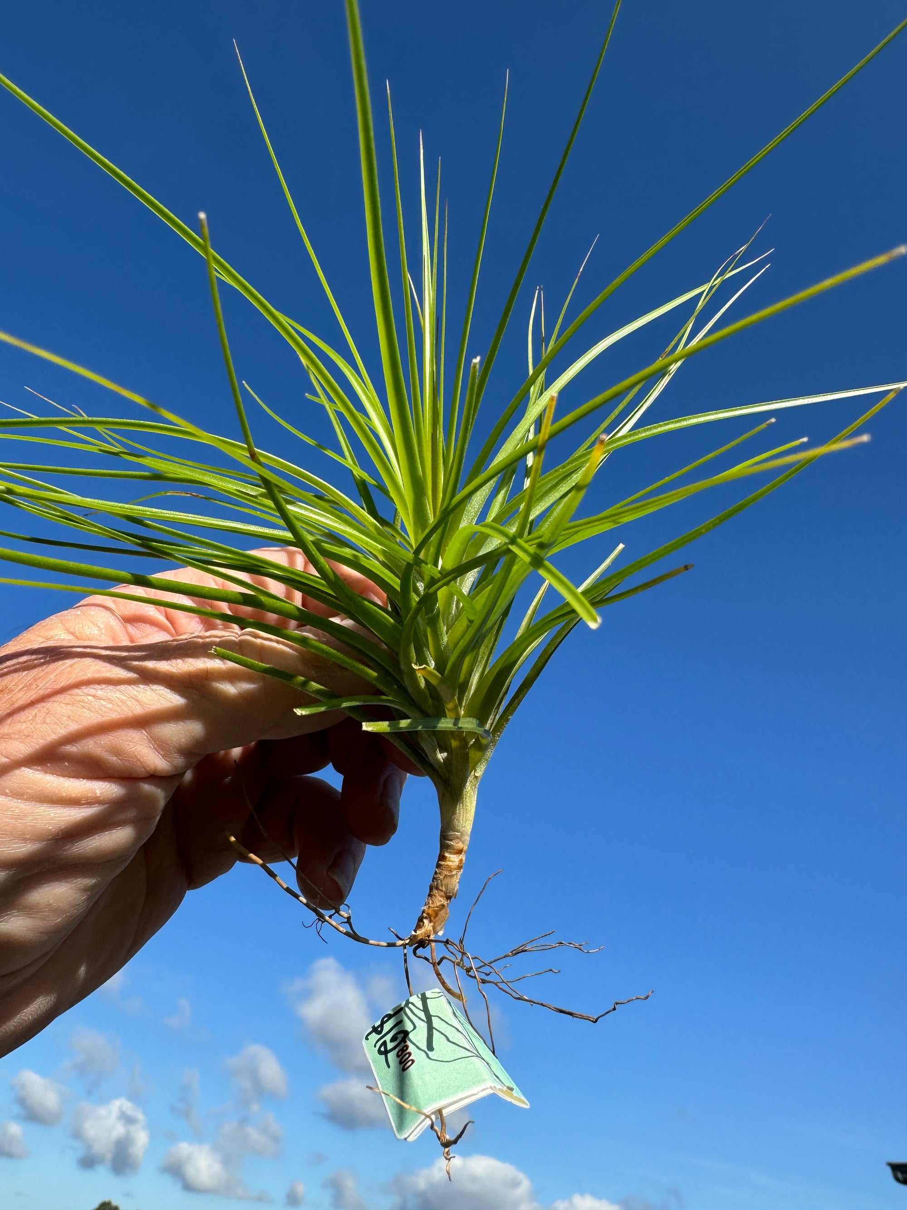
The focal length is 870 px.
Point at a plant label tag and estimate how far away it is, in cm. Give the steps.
Location: (432, 1062)
Edge pixels: (370, 1029), (526, 1109)
Span in the image = sqrt((526 - 370)**2 + (1109 - 1029)**2) = 175 px
Actual span ~ 3.3 cm
Distance = focal length * actual span / span in the image = 870 * 3.3 / 175 = 16.4 cm
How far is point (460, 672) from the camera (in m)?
0.177
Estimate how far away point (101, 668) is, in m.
0.168
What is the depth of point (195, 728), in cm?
17.2
